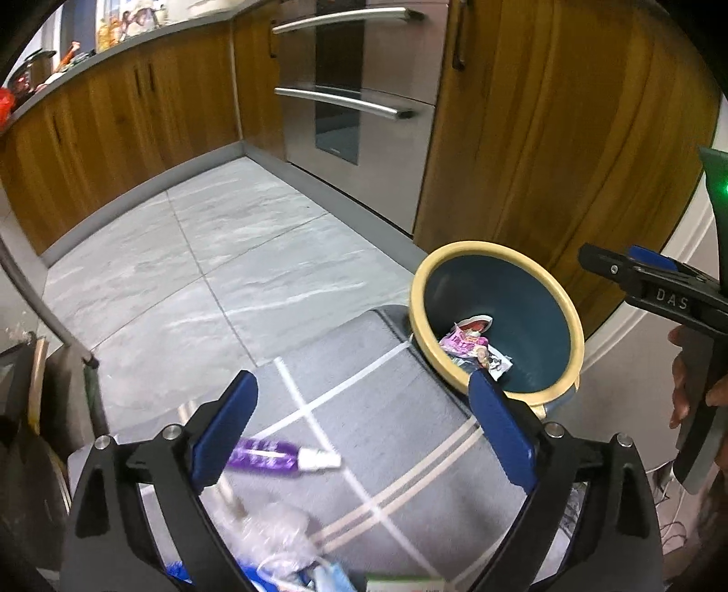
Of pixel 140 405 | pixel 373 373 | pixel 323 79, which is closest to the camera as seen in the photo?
pixel 373 373

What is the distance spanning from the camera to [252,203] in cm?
92.8

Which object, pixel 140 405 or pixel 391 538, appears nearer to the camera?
pixel 391 538

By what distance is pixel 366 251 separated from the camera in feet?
2.546

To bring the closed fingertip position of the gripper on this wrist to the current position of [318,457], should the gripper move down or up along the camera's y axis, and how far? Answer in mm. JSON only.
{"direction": "down", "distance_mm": 108}

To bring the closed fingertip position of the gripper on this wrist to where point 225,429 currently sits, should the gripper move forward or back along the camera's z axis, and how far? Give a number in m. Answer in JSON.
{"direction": "back", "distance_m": 0.054}

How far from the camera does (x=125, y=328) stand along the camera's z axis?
56.2 cm

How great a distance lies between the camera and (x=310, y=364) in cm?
30.1

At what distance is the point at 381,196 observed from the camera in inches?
25.52

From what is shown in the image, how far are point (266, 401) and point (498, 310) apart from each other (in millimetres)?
406

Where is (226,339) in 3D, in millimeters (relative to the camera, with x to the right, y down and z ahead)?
(-301, 93, 574)

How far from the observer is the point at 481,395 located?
96 millimetres

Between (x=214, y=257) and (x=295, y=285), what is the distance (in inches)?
11.36

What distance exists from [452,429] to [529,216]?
351 mm

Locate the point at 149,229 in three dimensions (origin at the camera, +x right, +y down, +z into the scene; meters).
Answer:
(-0.825, -0.269, 0.839)

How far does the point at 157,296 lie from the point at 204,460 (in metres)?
0.782

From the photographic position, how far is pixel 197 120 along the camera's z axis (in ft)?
3.009

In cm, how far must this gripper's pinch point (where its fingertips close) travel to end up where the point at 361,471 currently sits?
16.5

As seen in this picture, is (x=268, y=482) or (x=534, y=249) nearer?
(x=268, y=482)

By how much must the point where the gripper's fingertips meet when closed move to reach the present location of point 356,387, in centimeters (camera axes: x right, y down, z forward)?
(-0.4, 5.9, 15.6)

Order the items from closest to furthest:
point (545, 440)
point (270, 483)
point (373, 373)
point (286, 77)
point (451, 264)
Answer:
point (545, 440) < point (270, 483) < point (373, 373) < point (451, 264) < point (286, 77)

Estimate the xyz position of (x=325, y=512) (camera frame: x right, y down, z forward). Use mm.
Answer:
(-33, 199, 203)

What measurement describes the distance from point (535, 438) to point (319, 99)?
725 mm

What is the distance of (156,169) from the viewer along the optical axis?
0.924 metres

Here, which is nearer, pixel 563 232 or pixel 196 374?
pixel 563 232

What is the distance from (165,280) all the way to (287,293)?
0.394 metres

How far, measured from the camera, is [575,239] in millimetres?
334
